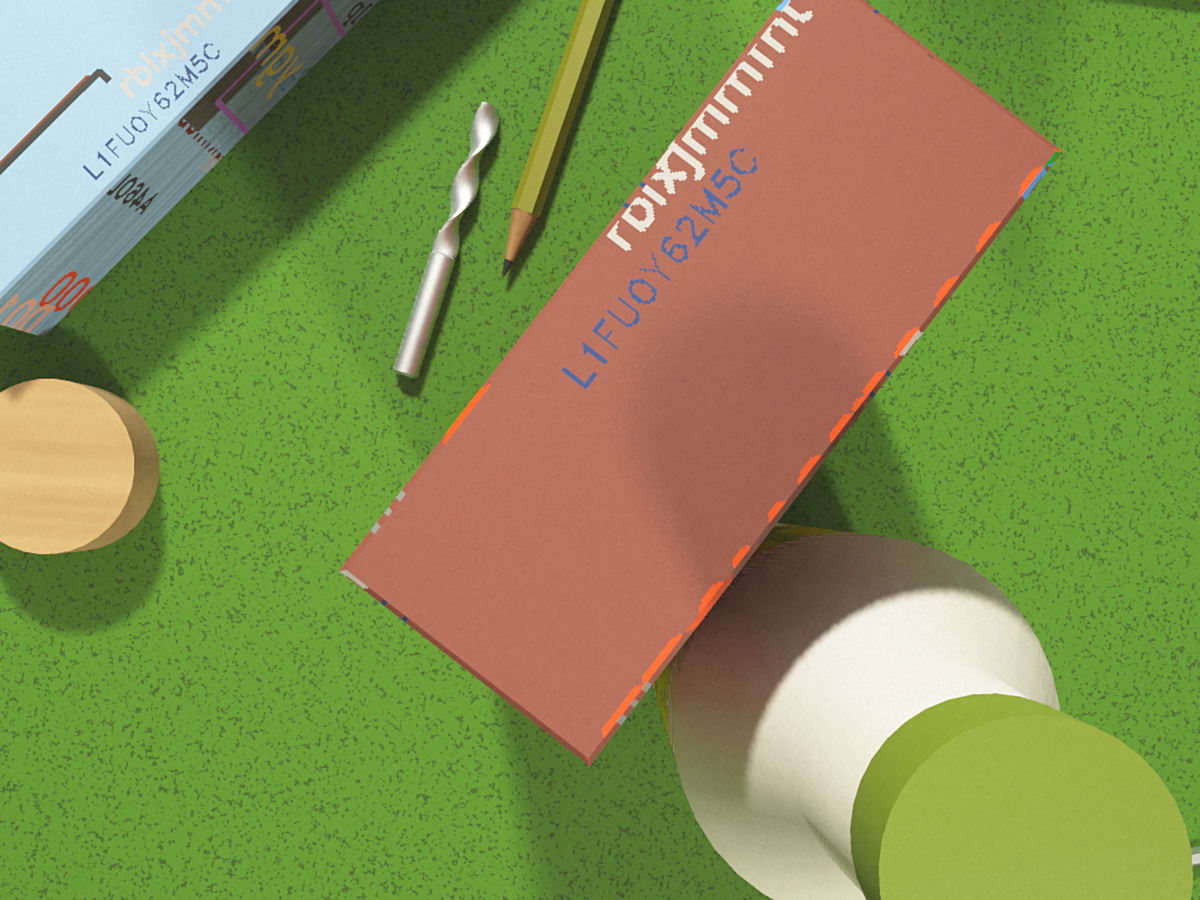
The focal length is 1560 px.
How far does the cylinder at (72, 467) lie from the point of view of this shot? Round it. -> Around 14 in
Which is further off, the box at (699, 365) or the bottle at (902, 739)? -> The box
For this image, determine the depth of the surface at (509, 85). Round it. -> Around 15 in
